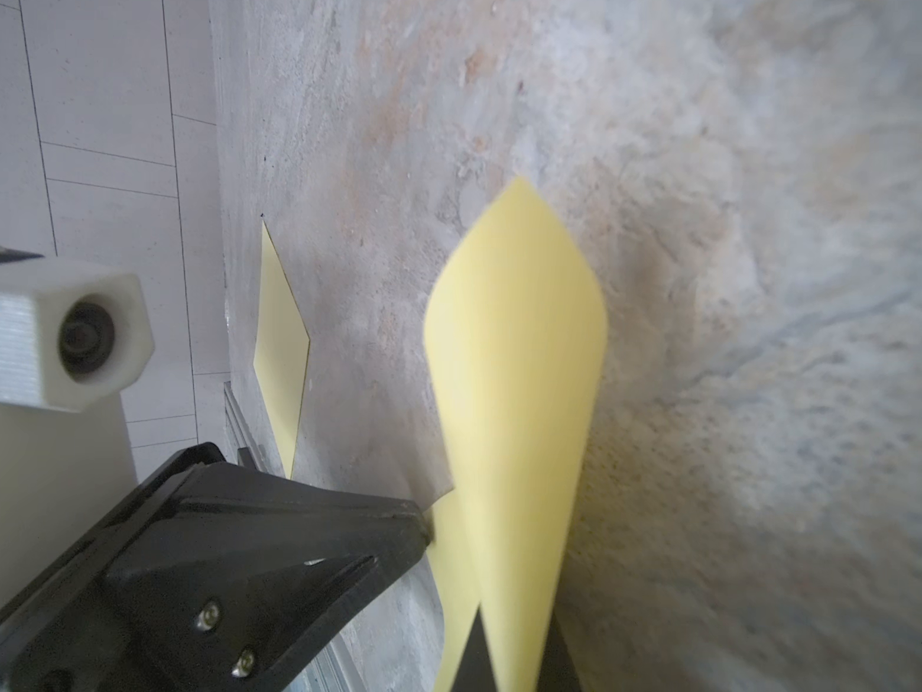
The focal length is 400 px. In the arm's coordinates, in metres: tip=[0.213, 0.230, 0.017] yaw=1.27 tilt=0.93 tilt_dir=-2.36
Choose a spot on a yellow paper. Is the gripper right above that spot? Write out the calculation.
Yellow paper: pixel (282, 335)
Where the gripper would land: (538, 572)
Error right in the image ≈ -0.275 m
Error up in the image ≈ 0.051 m
Image right, in the arm's axes = (cos(yaw), sin(yaw)) = (cos(1.27), sin(1.27)) = (0.296, 0.955)
Image up, in the arm's axes = (-sin(yaw), cos(yaw)) = (-0.955, 0.296)
Move = error right · image right + error up · image up = -0.275 · (0.296, 0.955) + 0.051 · (-0.955, 0.296) = (-0.130, -0.248) m
Goal = tip + move = (0.213, 0.230) + (-0.130, -0.248) = (0.083, -0.018) m
Length of the move = √((-0.130)² + (-0.248)²) = 0.280 m
Lined up (within 0.02 m)? 0.280 ≥ 0.02, so no
